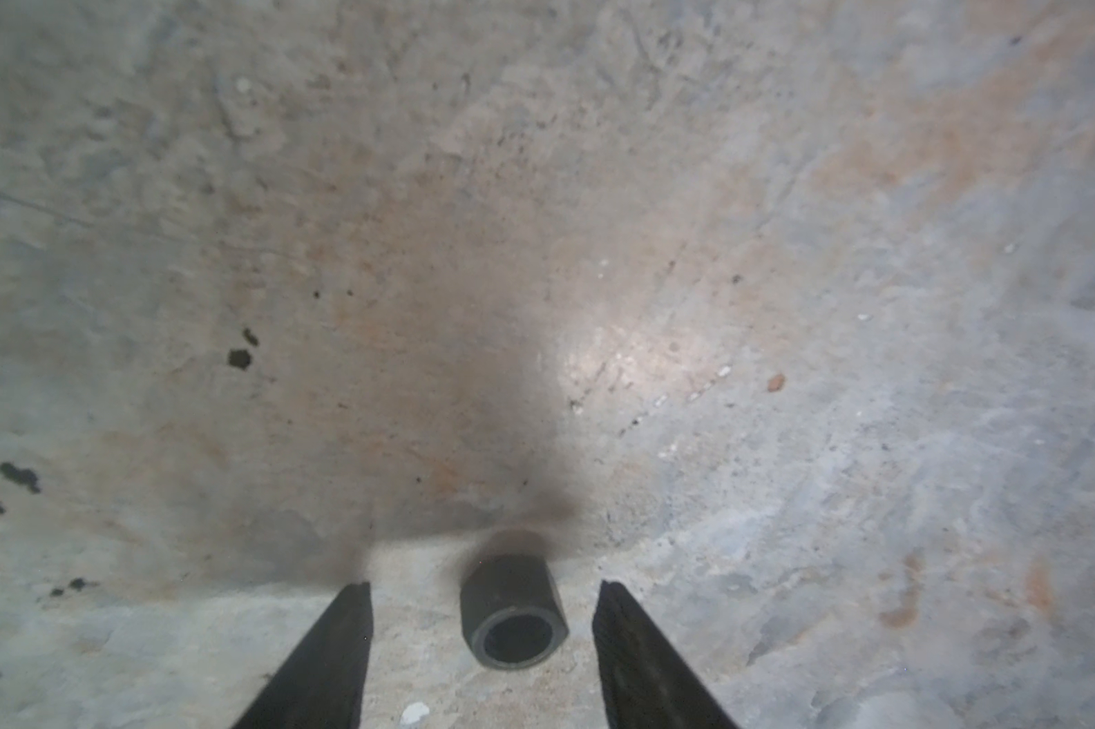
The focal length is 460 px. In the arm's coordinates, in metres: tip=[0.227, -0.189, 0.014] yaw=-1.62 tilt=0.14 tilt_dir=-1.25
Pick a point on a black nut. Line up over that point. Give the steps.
Black nut: at (514, 627)
Where the gripper would land: (480, 600)
Error right in the picture ~ 0.007 m
Error up in the picture ~ -0.009 m
Picture right, in the arm's axes = (cos(yaw), sin(yaw)) = (cos(-1.62), sin(-1.62)) = (-0.049, -0.999)
Picture up, in the arm's axes = (-sin(yaw), cos(yaw)) = (0.999, -0.049)
Move = error right * picture right + error up * picture up = 0.007 * (-0.049, -0.999) + (-0.009) * (0.999, -0.049) = (-0.009, -0.007) m
Goal = tip + move = (0.227, -0.189) + (-0.009, -0.007) = (0.218, -0.196) m
Length of the move = sqrt((-0.009)**2 + (-0.007)**2) = 0.011 m
Lined up to begin with (within 0.02 m)? 0.011 < 0.02, so yes
